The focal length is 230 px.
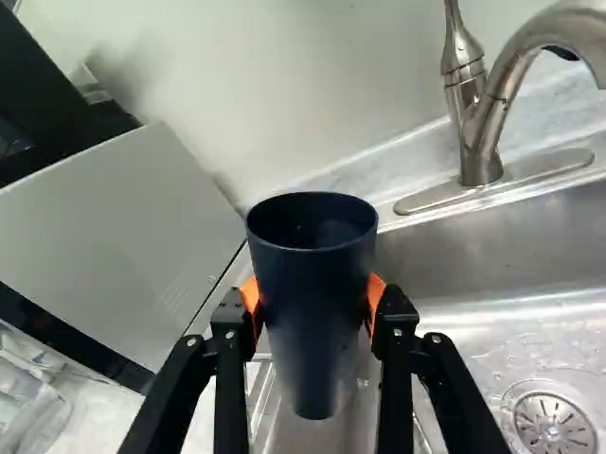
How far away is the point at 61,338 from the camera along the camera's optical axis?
260 millimetres

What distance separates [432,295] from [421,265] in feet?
0.236

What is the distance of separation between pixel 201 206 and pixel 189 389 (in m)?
0.419

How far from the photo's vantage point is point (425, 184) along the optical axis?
0.422 metres

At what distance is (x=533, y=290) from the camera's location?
0.360 metres

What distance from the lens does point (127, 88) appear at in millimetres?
482

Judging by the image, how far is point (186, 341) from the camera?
0.394ft

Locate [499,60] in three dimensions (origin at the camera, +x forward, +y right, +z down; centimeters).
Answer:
(19.5, 16.7, -15.6)

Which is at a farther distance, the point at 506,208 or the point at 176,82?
the point at 176,82

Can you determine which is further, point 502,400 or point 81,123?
point 81,123

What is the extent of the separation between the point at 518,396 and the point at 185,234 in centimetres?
58.8

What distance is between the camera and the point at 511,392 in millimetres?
316

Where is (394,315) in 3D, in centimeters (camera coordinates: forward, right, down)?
(12.0, 4.4, 4.3)

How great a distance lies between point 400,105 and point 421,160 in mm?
105

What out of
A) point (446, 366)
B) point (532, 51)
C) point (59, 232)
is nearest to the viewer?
point (446, 366)

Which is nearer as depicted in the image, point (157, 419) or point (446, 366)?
point (157, 419)

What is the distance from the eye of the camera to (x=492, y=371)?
1.118 feet

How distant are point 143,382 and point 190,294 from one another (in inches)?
5.46

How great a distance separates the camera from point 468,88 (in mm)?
266

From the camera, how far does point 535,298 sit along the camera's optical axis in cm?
36.0

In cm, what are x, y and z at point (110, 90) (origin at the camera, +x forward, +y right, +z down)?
(49.2, -45.2, -32.5)

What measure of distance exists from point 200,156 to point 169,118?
0.098 metres

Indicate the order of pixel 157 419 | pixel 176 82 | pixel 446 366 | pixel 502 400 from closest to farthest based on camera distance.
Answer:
pixel 157 419 → pixel 446 366 → pixel 502 400 → pixel 176 82
